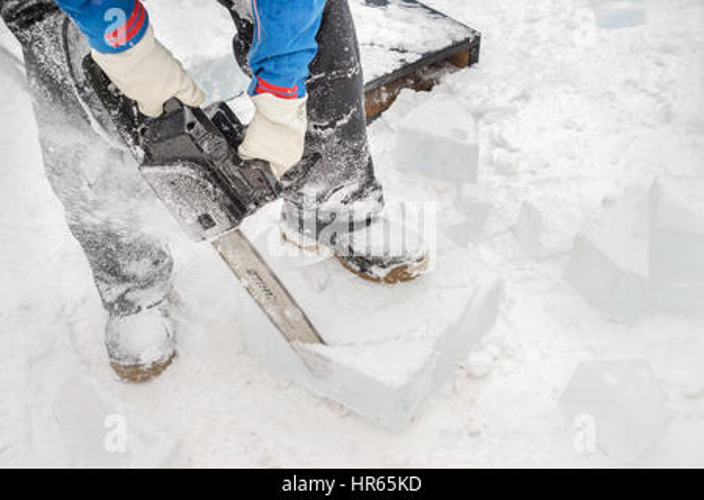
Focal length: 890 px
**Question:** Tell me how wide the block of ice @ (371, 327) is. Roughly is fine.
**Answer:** About 0.4 m.

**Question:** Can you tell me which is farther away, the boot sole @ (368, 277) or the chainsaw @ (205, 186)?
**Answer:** The boot sole.

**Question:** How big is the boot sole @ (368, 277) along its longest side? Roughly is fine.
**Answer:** About 0.3 m.

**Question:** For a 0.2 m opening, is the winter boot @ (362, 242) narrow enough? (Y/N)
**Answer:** Y.

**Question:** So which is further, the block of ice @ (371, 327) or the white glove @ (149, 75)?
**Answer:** The block of ice.

